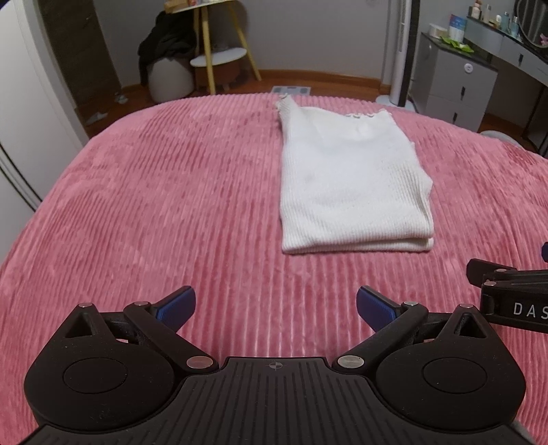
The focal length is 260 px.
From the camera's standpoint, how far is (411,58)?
42.66 inches

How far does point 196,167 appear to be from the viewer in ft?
1.344

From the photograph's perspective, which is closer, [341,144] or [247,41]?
[341,144]

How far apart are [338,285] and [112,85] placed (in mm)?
2830

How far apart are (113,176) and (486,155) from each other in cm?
76.4

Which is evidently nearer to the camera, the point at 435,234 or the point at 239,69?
the point at 435,234

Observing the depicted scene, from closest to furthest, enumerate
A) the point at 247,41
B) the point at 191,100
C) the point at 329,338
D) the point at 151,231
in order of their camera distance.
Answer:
the point at 329,338 → the point at 151,231 → the point at 191,100 → the point at 247,41

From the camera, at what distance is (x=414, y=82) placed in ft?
4.239

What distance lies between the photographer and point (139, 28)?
4.708ft

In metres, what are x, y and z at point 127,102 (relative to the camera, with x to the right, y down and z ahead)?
(-1.344, -1.130, 1.850)

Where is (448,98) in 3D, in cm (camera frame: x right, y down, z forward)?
(96.6, -71.6, 105.0)

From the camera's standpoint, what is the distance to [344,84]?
1602mm

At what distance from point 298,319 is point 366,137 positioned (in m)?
0.296

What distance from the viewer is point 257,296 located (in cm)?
28.0

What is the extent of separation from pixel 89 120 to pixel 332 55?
7.263ft

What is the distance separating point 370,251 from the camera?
297 millimetres

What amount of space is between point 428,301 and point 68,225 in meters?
0.582

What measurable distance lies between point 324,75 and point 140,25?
63.17 inches

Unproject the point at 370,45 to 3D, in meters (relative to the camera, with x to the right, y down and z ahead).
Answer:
(0.648, -1.230, 1.333)

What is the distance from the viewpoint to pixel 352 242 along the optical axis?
284 millimetres

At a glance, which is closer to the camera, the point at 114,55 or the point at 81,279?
the point at 81,279

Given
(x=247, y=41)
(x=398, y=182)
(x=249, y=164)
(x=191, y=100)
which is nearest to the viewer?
(x=398, y=182)

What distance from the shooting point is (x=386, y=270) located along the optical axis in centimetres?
28.3
